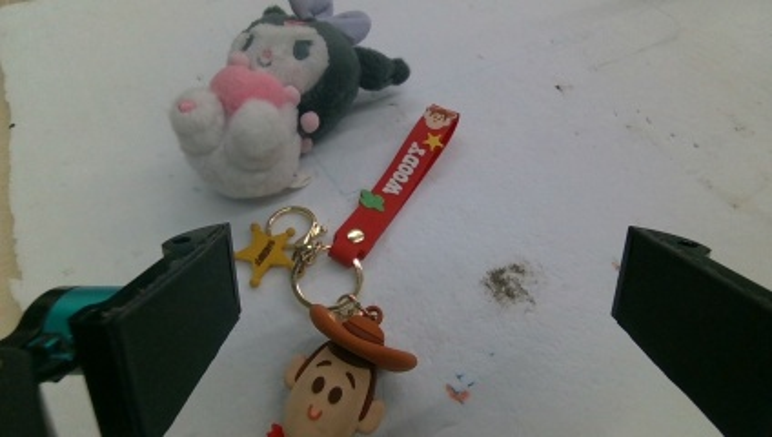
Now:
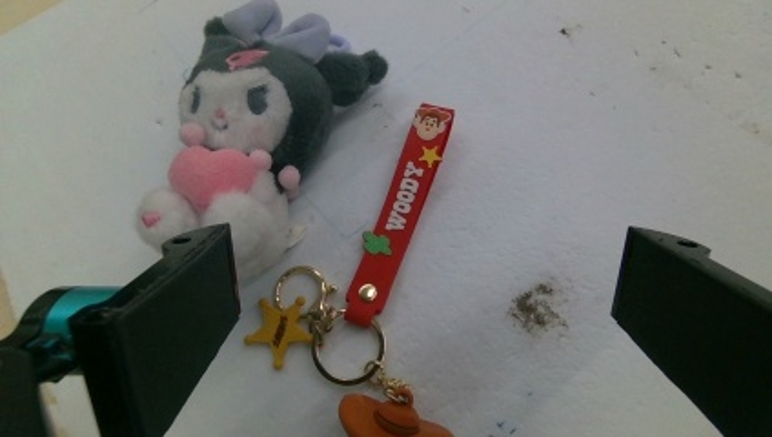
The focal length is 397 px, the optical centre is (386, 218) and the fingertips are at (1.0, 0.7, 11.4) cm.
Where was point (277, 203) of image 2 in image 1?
[294, 137]
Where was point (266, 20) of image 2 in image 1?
[321, 7]
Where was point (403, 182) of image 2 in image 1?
[405, 158]
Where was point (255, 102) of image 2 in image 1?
[299, 51]
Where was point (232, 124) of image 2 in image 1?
[275, 62]
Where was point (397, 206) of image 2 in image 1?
[397, 175]
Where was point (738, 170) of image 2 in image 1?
[693, 211]
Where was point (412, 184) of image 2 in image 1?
[413, 160]
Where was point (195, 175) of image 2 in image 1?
[236, 81]
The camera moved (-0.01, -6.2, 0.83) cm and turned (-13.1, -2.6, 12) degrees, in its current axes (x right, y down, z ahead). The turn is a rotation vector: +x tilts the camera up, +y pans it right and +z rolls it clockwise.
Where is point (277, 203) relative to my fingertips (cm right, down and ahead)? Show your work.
Match in image 1: (294, 137)
Lens distortion: small
Corrected for the turn = (294, 137) rotated by (13.1, 2.6, -12) degrees = (281, 59)
Disparity in y = 59 - 203 = -144 px
Pixels from centre = 59 - 218 = -159 px
Depth = (focal length * move down - pixels from centre * move ahead) / disparity = (397 * (-6.2) - (-159) * 0.83) / (-144) = (-2461.4 - (-131.97)) / (-144) = -2329.43 / (-144) = 16.2 cm
Right of the camera = (x - centre x) * depth / focal length = (277 - 386) * 16.2 / 397 = -4.4 cm
Down from the camera = (y - centre y) * depth / focal length = (203 - 218) * 16.2 / 397 = -0.6 cm
Offset = (right, down, depth) - fingertips = (-4.4, -0.6, 16.2) - (1.0, 0.7, 11.4) = (-5.4, -1.3, 4.8) cm
Between the fingers? no
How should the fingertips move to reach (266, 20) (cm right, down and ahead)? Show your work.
Match in image 1: (321, 7)
Lens distortion: small
Corrected for the turn = (321, 7) rotated by (13.1, 2.6, -12) degrees = (271, -104)
Disparity in y = -104 - 20 = -124 px
Pixels from centre = -104 - 218 = -322 px
Depth = (focal length * move down - pixels from centre * move ahead) / disparity = (397 * (-6.2) - (-322) * 0.83) / (-124) = (-2461.4 - (-267.26)) / (-124) = -2194.14 / (-124) = 17.7 cm
Right of the camera = (x - centre x) * depth / focal length = (266 - 386) * 17.7 / 397 = -5.4 cm
Down from the camera = (y - centre y) * depth / focal length = (20 - 218) * 17.7 / 397 = -8.8 cm
Offset = (right, down, depth) - fingertips = (-5.4, -8.8, 17.7) - (1.0, 0.7, 11.4) = (-6.4, -9.5, 6.3) cm
Between the fingers? no
